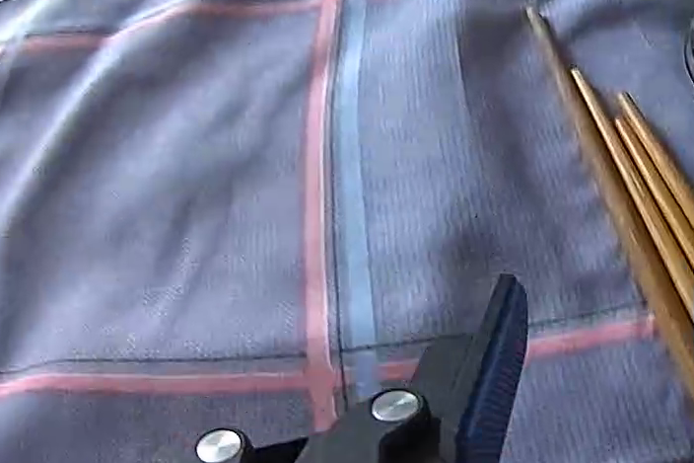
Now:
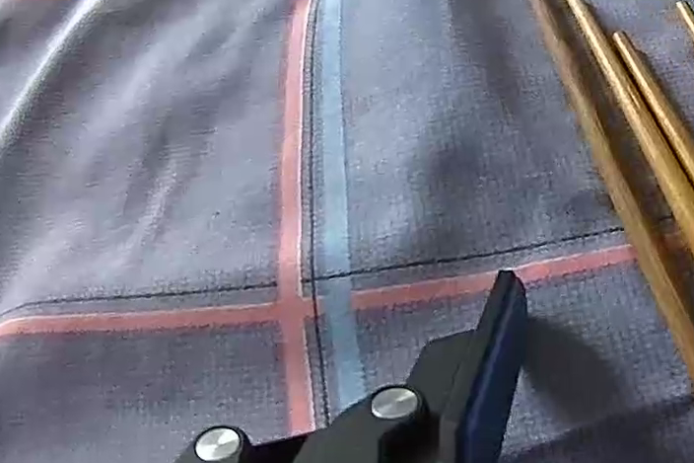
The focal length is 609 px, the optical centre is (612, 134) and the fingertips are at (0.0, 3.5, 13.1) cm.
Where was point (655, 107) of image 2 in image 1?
[654, 188]
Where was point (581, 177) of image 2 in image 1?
[589, 258]
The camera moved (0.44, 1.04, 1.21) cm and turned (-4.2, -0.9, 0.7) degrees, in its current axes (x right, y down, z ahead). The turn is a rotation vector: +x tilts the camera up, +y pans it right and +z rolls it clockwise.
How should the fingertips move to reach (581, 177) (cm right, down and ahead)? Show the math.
In image 1: (589, 258)
Lens distortion: small
With the camera's turn undone = (589, 258) rotated by (4.2, 0.9, -0.7) degrees = (600, 212)
Shift in y = 212 - 177 = 35 px
Pixels from centre = 212 - 134 = 78 px
Depth = (focal length * move down - pixels from centre * move ahead) / shift = (609 * 1.04 - 78 * 1.21) / 35 = (633.36 - 94.38) / 35 = 538.98 / 35 = 15.4 cm
Right of the camera = (x - centre x) * depth / focal length = (581 - 612) * 15.4 / 609 = -0.8 cm
Down from the camera = (y - centre y) * depth / focal length = (177 - 134) * 15.4 / 609 = 1.1 cm
From the fingertips = (right, down, depth) - fingertips = (-0.8, 1.1, 15.4) - (0.0, 3.5, 13.1) = (-0.8, -2.4, 2.3) cm
Between the fingers? no
